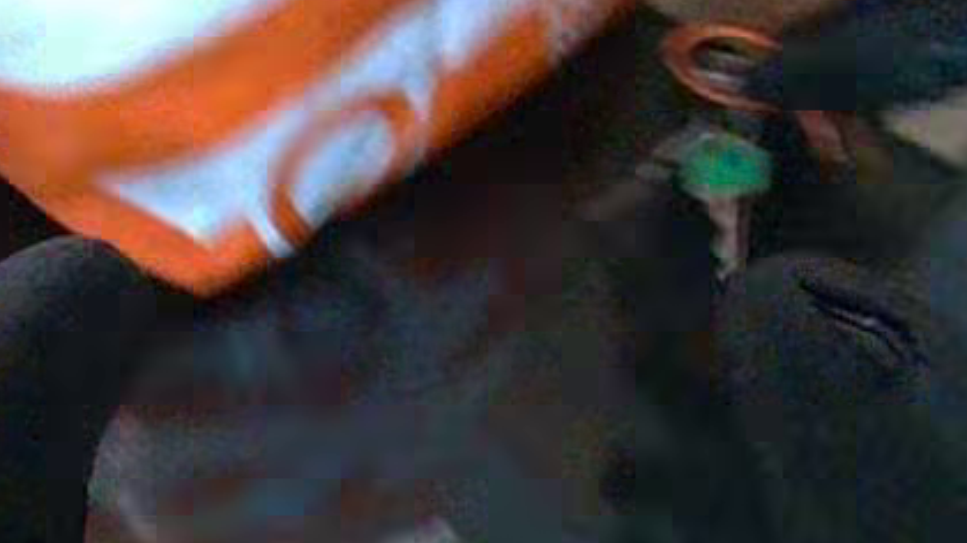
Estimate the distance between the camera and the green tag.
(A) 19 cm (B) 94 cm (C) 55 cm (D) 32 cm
D
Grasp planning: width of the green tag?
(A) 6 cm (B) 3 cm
B
